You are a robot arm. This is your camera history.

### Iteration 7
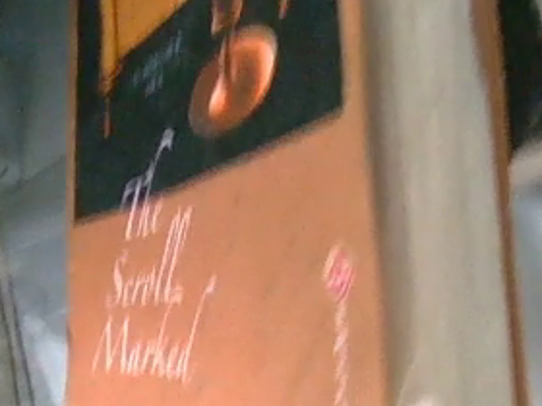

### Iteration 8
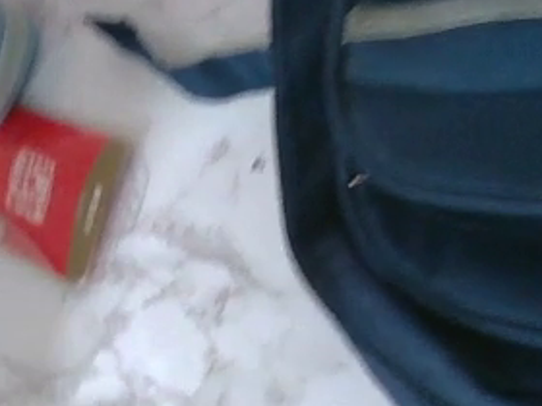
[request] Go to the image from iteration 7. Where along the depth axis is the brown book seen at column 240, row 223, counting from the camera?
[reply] 15.2 centimetres
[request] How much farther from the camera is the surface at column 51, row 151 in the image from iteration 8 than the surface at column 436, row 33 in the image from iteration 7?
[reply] 29.5 centimetres
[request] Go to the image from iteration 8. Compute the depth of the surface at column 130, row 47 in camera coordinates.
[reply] 40.4 centimetres
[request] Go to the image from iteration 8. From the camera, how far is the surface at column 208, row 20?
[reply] 38.6 centimetres
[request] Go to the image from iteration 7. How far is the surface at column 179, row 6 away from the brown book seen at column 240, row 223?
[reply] 5.9 centimetres
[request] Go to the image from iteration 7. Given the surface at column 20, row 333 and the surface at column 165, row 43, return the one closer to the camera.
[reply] The surface at column 165, row 43
